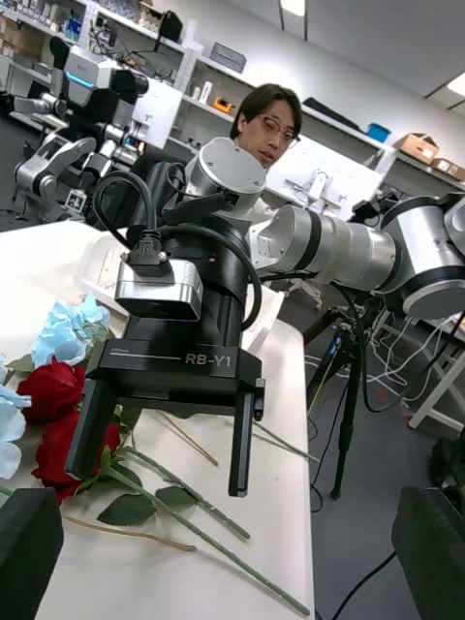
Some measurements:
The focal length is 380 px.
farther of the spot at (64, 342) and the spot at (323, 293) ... The spot at (323, 293).
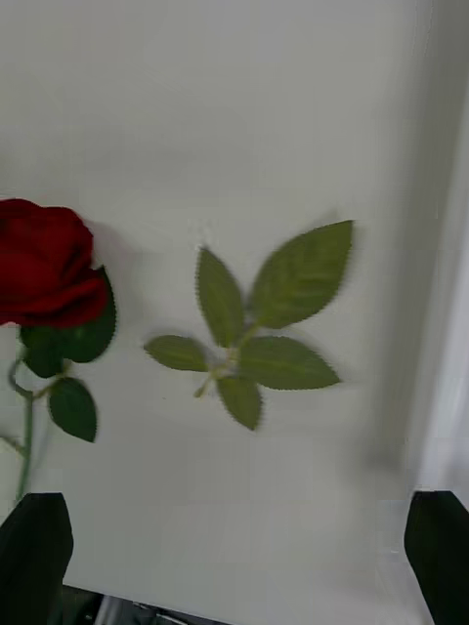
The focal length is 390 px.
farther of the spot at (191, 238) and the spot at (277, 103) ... The spot at (191, 238).
